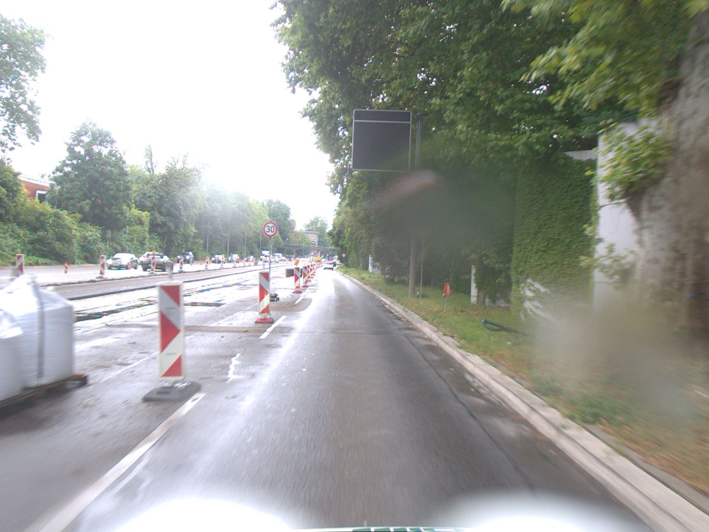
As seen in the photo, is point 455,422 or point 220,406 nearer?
point 455,422

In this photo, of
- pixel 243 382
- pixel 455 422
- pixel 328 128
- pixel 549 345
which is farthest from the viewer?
pixel 328 128

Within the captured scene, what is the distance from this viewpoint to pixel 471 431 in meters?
6.56

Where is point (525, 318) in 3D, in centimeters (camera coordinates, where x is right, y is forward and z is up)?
(421, 1753, -124)

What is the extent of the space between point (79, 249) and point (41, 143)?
28067 mm

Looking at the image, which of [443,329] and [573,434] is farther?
[443,329]

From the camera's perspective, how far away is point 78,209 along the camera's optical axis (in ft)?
245

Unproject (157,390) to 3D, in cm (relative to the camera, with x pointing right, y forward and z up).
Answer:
(-221, 808, -133)

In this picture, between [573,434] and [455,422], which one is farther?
[455,422]

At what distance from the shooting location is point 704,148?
8.59m

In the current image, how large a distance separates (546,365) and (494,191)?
1308cm

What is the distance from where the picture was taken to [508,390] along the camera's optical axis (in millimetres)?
8294

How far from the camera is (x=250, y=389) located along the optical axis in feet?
27.3

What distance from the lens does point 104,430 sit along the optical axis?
21.1ft

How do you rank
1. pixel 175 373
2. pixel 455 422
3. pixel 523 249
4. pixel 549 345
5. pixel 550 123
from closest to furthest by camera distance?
pixel 455 422
pixel 175 373
pixel 549 345
pixel 550 123
pixel 523 249

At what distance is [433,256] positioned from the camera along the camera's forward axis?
1436 inches

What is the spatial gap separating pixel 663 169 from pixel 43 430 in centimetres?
741

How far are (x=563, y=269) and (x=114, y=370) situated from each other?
11424 millimetres

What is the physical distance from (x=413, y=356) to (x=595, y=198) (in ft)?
20.2

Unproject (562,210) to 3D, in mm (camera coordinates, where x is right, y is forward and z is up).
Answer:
(5148, 17533, 1299)

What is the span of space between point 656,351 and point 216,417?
4.97 m

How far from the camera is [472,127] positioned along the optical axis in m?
21.4

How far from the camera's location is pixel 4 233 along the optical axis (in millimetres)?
58472
